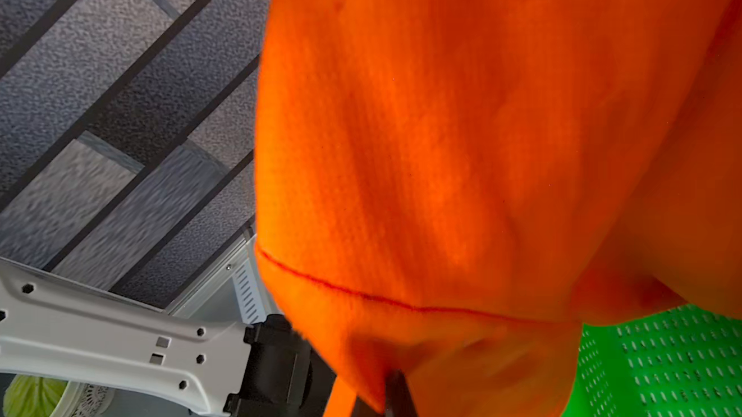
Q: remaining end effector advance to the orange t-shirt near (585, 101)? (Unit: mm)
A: 8 mm.
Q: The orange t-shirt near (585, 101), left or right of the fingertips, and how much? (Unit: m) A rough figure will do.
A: Just about 0.04 m right.
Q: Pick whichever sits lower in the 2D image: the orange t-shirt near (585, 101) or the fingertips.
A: In the 2D image, the fingertips appear lower than the orange t-shirt near (585, 101).
